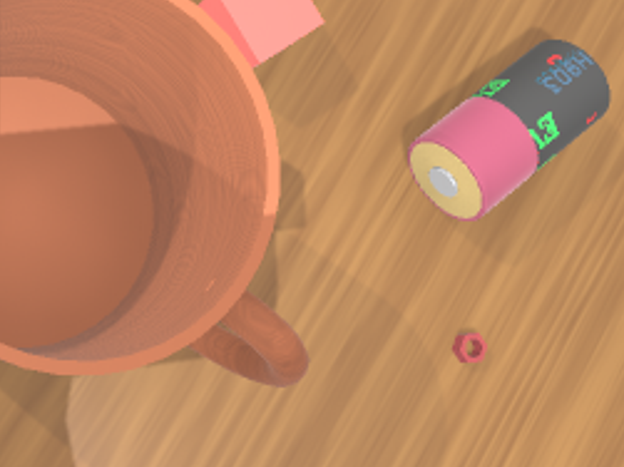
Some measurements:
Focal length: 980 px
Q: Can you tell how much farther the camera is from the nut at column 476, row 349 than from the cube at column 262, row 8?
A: About 2.0 inches.
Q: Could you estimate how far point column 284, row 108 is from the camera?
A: It's about 12.8 inches away.
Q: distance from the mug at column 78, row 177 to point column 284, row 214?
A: Around 2.8 inches, point to point.
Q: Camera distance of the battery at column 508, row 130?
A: About 12.7 inches from the camera.
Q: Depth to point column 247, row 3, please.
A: 11.6 inches, roughly.
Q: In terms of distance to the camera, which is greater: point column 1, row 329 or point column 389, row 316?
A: That would be point column 389, row 316.
